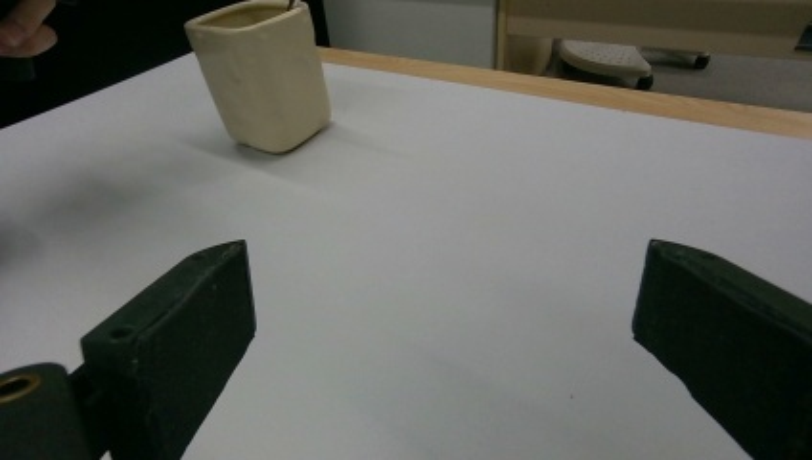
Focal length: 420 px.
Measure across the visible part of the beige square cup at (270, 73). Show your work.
True size ≈ 9.5 cm
Opposite edges: (210, 94), (318, 58)
Size in pixels = √((318 - 210)² + (94 - 58)²) = 114 px
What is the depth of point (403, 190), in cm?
31.2
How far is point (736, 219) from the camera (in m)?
0.255
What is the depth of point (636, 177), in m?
0.296
